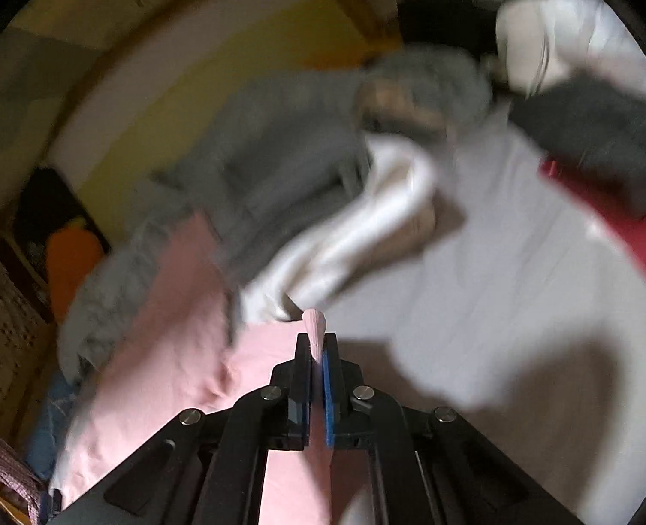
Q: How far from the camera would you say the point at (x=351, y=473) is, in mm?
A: 100 mm.
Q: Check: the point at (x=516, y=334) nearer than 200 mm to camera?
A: Yes.
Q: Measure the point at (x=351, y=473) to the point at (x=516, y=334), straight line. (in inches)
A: 4.2 in.
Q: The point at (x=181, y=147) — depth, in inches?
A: 32.9 in.
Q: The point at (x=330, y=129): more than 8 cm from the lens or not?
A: Yes.
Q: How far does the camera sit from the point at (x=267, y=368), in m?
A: 0.188 m.
